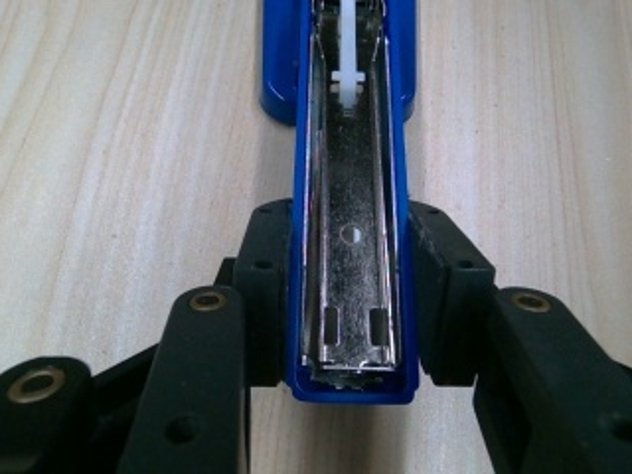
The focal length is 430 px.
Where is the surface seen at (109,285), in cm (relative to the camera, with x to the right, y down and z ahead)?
(-5.8, 1.4, 12.0)

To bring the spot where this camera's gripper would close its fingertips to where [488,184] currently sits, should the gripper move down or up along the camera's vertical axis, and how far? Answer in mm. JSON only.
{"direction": "up", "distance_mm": 19}

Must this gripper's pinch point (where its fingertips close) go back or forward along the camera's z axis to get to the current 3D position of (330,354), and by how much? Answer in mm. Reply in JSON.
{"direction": "back", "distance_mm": 29}

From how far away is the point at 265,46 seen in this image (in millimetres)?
138

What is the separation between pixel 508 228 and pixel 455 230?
0.054 meters

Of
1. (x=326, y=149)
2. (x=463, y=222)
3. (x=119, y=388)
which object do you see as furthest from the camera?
(x=463, y=222)

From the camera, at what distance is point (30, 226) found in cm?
12.5

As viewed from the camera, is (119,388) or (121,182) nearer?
(119,388)

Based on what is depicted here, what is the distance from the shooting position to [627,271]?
0.127 meters

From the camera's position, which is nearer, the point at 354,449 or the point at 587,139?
the point at 354,449

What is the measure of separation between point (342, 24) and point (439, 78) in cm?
5.7

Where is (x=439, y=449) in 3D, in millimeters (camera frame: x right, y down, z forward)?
(32, 55, 109)

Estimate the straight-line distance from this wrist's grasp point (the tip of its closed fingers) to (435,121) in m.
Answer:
0.059

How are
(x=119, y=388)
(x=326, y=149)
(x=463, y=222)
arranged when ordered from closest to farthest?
(x=119, y=388)
(x=326, y=149)
(x=463, y=222)

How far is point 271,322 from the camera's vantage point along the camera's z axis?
76mm

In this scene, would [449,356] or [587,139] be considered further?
[587,139]

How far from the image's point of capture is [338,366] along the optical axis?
0.081m

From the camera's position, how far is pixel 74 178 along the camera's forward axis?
0.131 meters

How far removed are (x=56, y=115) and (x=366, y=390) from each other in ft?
0.423

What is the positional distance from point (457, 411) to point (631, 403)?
0.217 ft

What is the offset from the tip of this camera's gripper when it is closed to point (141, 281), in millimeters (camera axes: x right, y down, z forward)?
(-59, 11, 10)

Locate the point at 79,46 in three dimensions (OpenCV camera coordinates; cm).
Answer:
(-8.2, -6.6, 14.7)

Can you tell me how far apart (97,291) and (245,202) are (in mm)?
49

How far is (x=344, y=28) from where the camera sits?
0.341 feet

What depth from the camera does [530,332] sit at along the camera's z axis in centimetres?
6.4

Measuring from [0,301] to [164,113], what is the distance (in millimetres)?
73

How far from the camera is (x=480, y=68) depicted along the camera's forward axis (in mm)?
150
